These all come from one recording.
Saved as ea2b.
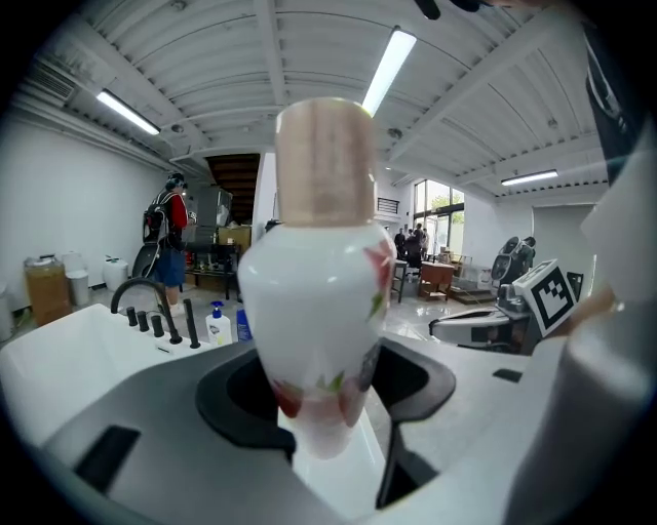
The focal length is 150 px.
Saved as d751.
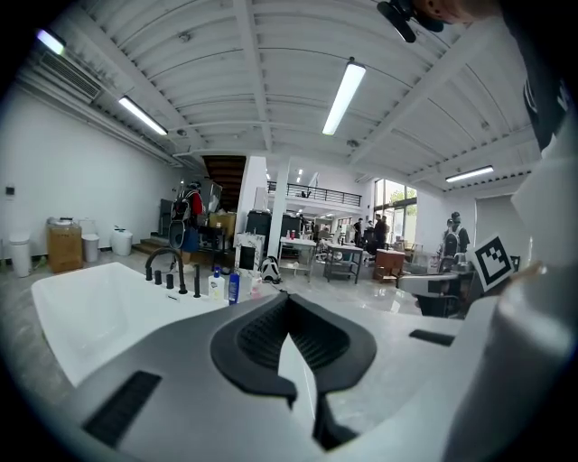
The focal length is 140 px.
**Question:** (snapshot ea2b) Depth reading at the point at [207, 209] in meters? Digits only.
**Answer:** 2.57

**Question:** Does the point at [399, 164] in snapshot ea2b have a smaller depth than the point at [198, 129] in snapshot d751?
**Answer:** No.

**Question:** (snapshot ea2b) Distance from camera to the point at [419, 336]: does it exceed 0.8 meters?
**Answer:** Yes.

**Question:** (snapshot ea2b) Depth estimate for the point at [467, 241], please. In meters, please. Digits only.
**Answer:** 4.41

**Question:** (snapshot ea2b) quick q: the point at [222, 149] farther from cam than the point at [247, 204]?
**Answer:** No.

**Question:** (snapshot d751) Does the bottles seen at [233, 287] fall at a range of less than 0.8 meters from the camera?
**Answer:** Yes.

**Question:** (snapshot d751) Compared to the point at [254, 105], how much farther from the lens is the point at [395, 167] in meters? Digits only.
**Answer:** 1.22

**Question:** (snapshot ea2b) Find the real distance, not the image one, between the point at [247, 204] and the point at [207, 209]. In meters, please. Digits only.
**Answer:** 1.54

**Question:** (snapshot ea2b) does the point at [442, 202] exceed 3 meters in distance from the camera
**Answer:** Yes.

